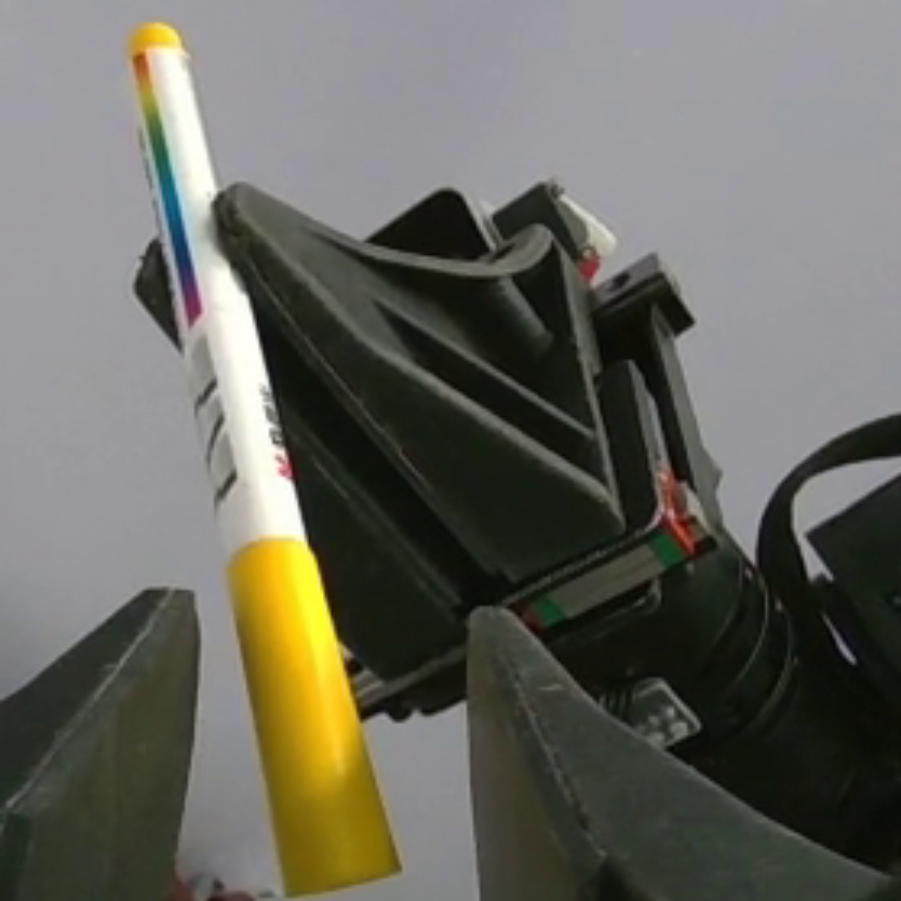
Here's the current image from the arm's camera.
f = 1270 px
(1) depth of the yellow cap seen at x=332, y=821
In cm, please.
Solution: Roughly 13.0 centimeters from the viewpoint.
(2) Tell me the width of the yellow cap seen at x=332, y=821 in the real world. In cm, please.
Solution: The yellow cap seen at x=332, y=821: about 1.1 centimeters.
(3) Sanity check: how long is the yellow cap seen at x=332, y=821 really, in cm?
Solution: 4.1 centimeters or so.
